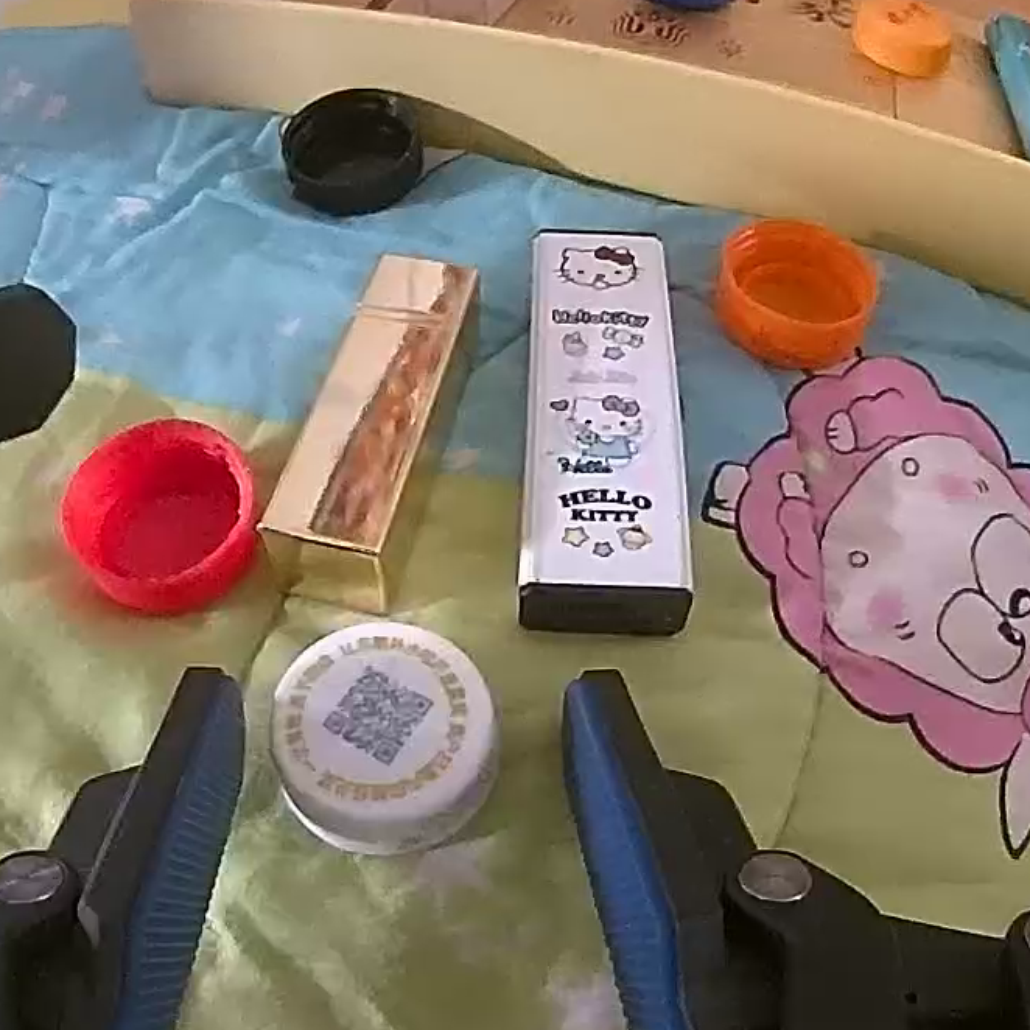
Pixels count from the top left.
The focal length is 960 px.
Slicing the image top to bottom at a point between the black cap near x=352, y=147 and the small orange cap near x=904, y=35, would the small orange cap near x=904, y=35 be in the left or right half?
right
Suppose a robot labels objects in order along a horizontal pass, and the white round lid near x=386, y=735 gets an earlier label than the red cap near x=161, y=512. Did it start at the right or left?
right
If someone said the red cap near x=161, y=512 is to the right of the white round lid near x=386, y=735 in this photo, would they be wrong?
yes
Were both items moved onto the same ray from the camera without changing their distances, which would be the occluder, the red cap near x=161, y=512 or the small orange cap near x=904, y=35?
the red cap
If the photo is rotated 90 degrees clockwise, which ends up farther right: the white round lid near x=386, y=735 or the small orange cap near x=904, y=35?
the small orange cap
Suppose the gripper picks items starting from the bottom of the frame and working up. Which of the white round lid near x=386, y=735 or the red cap near x=161, y=512 does it pick first?
the white round lid
